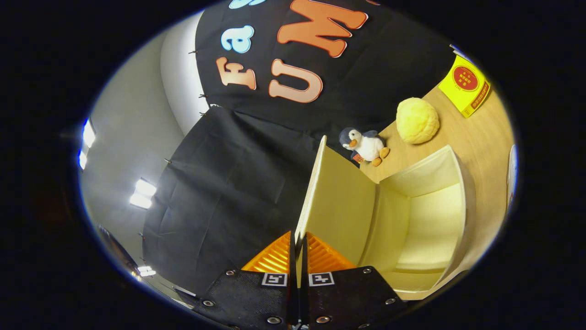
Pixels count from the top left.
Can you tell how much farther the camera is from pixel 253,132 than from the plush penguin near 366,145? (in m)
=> 0.525
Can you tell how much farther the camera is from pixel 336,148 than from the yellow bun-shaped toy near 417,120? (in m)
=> 0.787
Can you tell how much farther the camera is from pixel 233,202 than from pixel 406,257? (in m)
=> 0.631
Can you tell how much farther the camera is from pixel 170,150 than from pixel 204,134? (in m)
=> 0.853
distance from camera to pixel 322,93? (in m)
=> 0.715
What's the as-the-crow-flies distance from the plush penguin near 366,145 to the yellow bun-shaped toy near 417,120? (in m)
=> 0.285
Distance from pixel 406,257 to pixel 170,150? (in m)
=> 3.029
